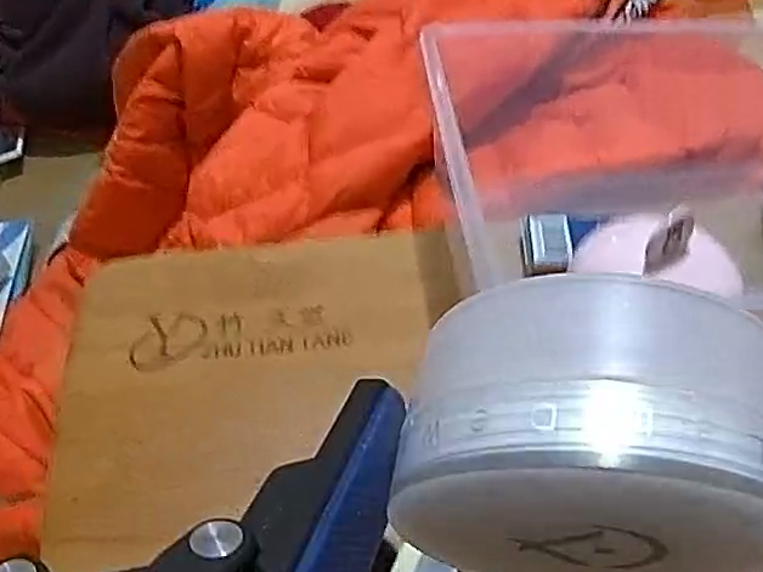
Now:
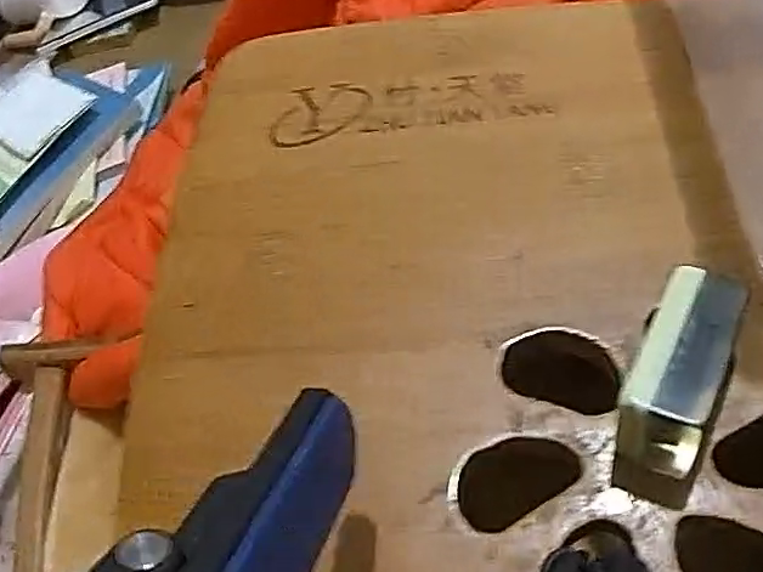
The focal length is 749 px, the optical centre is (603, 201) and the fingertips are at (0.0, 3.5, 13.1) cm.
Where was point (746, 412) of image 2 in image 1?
out of view
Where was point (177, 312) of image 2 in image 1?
[65, 504]
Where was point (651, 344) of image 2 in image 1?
[403, 546]
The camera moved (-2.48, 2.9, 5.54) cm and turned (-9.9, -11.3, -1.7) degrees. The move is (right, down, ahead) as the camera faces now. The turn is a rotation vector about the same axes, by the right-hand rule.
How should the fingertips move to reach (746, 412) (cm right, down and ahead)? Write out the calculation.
Match in image 1: out of view, so can't triangulate
Depth ≈ 15.4 cm
Right of the camera ≈ 3.1 cm
Down from the camera ≈ 4.5 cm
From the fingertips = (right, down, depth) - fingertips = (3.1, 4.5, 15.4) - (0.0, 3.5, 13.1) = (3.1, 1.0, 2.3) cm
Between the fingers? no
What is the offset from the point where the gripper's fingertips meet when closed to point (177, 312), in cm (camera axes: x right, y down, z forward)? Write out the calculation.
Match in image 1: (65, 504)
Lens distortion: too large to triangulate
Depth ≈ 16.5 cm
Right of the camera ≈ -10.7 cm
Down from the camera ≈ 2.8 cm
From the fingertips = (right, down, depth) - fingertips = (-10.7, 2.8, 16.5) - (0.0, 3.5, 13.1) = (-10.7, -0.7, 3.4) cm
Between the fingers? no
